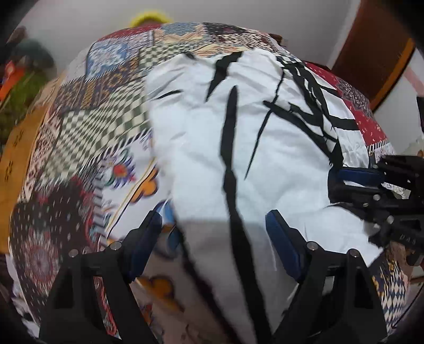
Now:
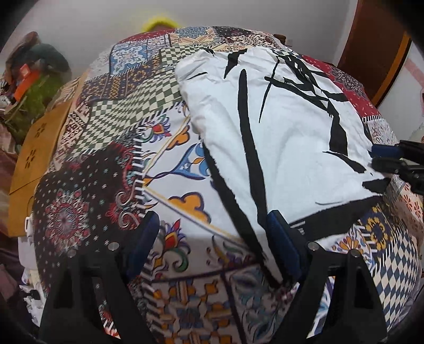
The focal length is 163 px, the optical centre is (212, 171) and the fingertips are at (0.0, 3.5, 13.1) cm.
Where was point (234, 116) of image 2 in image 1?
[214, 163]
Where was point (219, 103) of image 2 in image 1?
[194, 142]
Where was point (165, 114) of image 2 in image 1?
[129, 147]
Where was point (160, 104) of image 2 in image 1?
[127, 127]
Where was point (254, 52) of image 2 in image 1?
[251, 59]
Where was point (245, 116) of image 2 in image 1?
[228, 165]
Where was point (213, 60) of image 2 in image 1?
[194, 70]
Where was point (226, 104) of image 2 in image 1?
[204, 143]
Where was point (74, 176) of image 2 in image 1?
[42, 212]
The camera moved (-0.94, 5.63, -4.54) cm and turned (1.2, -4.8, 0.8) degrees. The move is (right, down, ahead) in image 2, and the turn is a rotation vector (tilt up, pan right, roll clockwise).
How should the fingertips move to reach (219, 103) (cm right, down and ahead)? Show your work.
In image 1: (194, 142)
Lens distortion: too large to triangulate
Depth by eye ≈ 16.2 cm
Right of the camera ≈ 0.7 cm
Down from the camera ≈ -7.2 cm
From the fingertips = (right, down, depth) − fingertips = (0.7, -7.2, 16.2) − (0.0, 3.5, 13.1) = (0.7, -10.7, 3.1) cm
Between the fingers? no
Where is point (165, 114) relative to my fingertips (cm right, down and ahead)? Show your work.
In image 1: (129, 147)
Lens distortion: too large to triangulate
Depth by eye ≈ 20.7 cm
Right of the camera ≈ -6.4 cm
Down from the camera ≈ -7.8 cm
From the fingertips = (right, down, depth) − fingertips = (-6.4, -7.8, 20.7) − (0.0, 3.5, 13.1) = (-6.4, -11.3, 7.6) cm
Between the fingers? no
